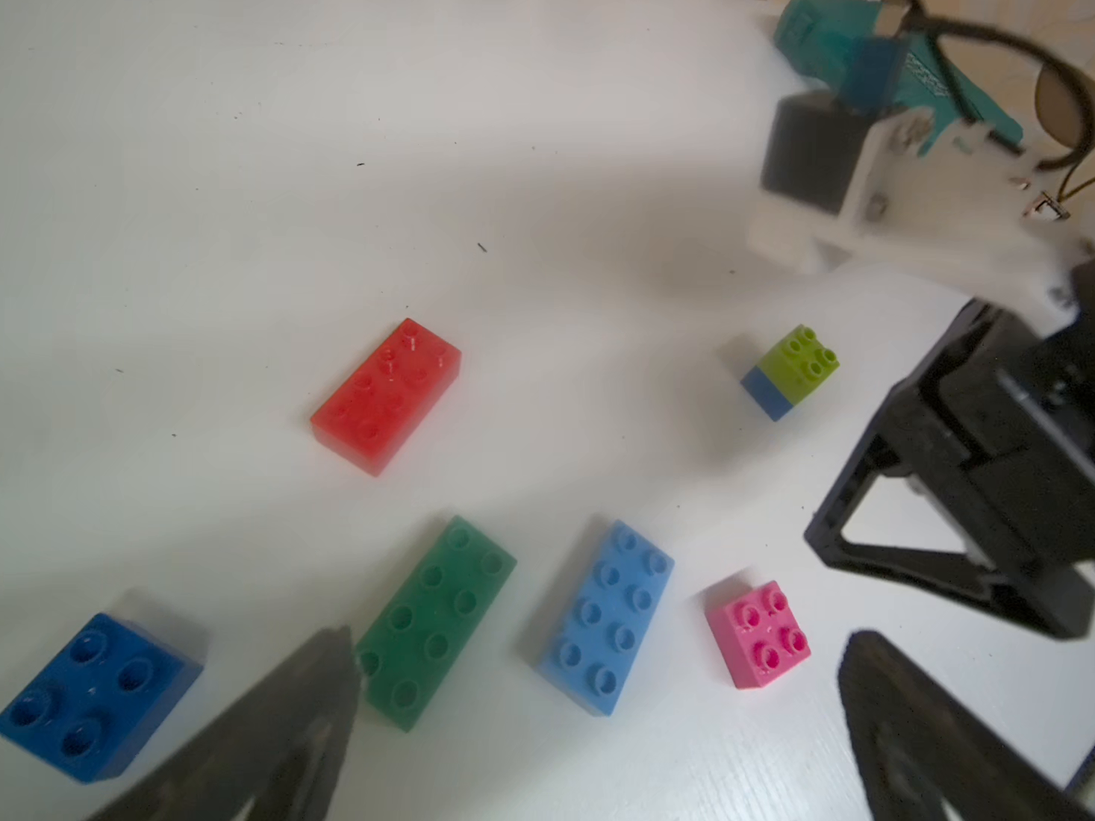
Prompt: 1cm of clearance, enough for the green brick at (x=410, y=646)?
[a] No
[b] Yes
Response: a

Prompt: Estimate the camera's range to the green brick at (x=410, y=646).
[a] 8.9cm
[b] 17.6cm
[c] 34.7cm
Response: b

